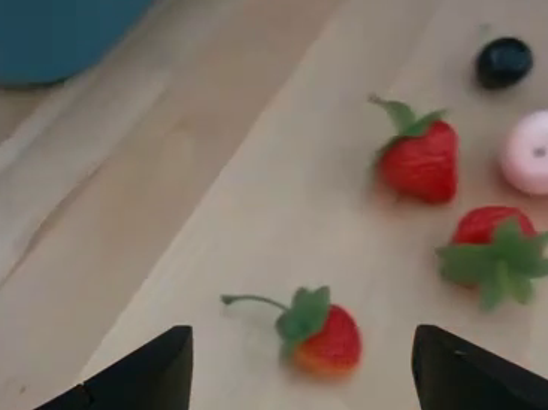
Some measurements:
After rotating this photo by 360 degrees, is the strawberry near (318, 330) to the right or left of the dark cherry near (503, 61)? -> Left
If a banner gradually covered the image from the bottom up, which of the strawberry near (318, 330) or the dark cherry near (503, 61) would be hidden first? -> The strawberry
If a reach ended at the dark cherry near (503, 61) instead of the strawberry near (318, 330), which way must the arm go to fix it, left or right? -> Left
